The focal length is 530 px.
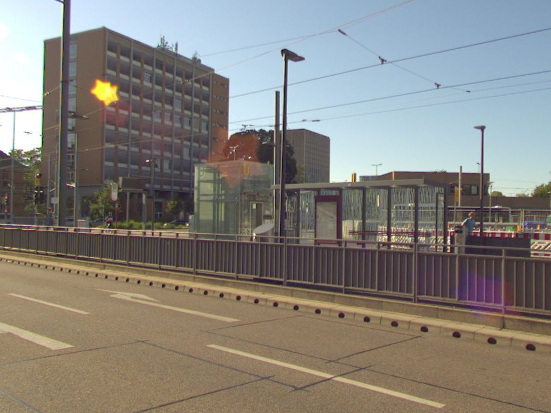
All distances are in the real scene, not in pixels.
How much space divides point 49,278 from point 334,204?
12.0 meters

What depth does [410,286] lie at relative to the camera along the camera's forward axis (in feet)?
28.4

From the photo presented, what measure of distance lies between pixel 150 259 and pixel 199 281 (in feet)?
6.97

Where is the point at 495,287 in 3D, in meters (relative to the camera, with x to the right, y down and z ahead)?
(3.22, 1.15, 7.69)

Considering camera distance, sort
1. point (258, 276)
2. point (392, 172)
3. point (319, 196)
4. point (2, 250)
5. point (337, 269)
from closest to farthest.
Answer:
1. point (337, 269)
2. point (258, 276)
3. point (2, 250)
4. point (319, 196)
5. point (392, 172)

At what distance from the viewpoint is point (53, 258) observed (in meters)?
17.4

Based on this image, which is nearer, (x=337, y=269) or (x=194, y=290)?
(x=337, y=269)

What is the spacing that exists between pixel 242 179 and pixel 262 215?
8.11 ft

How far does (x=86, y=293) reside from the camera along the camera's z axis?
11.8 meters

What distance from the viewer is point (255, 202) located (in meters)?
28.8

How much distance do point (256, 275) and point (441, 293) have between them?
4.09 meters

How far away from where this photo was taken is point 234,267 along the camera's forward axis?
11.5m

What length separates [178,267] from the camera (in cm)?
1273

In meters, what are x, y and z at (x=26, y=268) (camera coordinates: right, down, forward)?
(-7.89, 1.92, 17.17)

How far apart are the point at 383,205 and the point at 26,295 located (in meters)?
14.1

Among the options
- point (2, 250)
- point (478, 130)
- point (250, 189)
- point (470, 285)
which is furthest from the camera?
point (250, 189)

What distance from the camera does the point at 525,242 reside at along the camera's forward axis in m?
20.8

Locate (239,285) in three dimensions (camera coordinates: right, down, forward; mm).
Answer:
(-748, 1632, 11261)

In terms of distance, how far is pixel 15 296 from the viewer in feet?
36.1

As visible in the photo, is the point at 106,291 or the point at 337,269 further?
the point at 106,291

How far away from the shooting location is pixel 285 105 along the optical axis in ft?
35.5

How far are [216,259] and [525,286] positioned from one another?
6.58 metres

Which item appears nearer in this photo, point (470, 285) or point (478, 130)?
point (470, 285)
